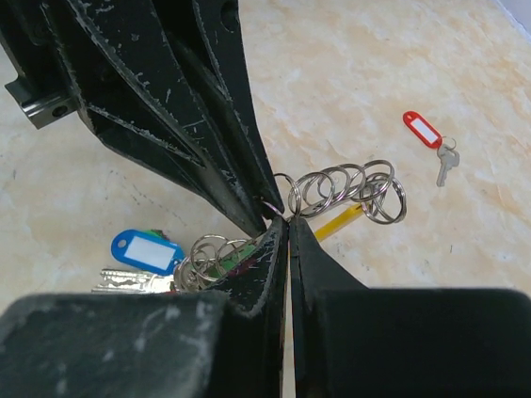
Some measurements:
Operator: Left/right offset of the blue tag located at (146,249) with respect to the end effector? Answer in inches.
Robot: left: 3.7 inches
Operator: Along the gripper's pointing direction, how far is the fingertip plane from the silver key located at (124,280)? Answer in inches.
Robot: 0.7 inches
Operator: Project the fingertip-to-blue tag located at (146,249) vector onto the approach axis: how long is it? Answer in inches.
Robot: 1.3 inches
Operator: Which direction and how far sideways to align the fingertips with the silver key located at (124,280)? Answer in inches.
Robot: left: 4.3 inches
